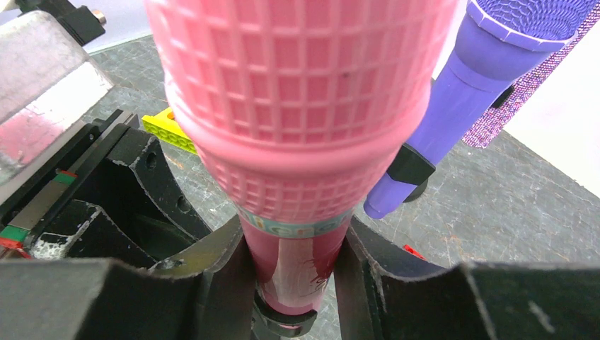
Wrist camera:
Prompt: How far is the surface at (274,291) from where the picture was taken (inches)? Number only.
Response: 4.4

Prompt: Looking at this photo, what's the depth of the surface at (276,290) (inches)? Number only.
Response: 4.4

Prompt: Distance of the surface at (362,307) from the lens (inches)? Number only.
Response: 2.9

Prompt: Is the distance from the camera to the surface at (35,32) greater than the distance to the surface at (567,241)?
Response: no

